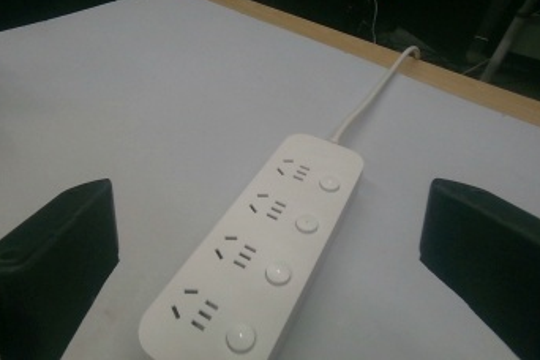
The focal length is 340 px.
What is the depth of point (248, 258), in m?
0.21
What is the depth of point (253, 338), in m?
0.17
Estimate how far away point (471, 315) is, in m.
0.21
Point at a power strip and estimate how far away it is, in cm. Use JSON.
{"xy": [261, 248], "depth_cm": 21.2}
